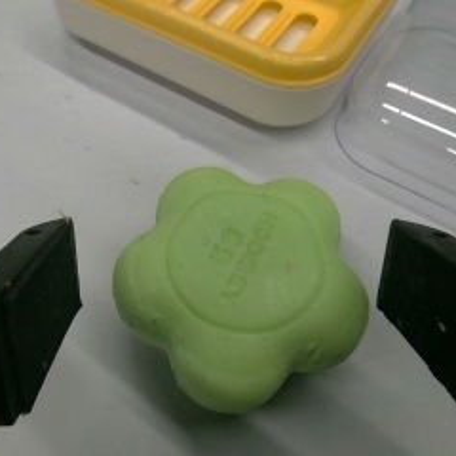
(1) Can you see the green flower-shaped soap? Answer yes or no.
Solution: yes
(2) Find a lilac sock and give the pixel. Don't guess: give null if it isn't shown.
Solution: null
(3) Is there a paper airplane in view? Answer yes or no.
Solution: no
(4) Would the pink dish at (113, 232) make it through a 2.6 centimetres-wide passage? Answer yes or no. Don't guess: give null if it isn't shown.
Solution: null
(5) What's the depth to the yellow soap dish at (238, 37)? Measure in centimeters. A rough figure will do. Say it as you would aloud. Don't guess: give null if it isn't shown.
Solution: fourteen centimetres
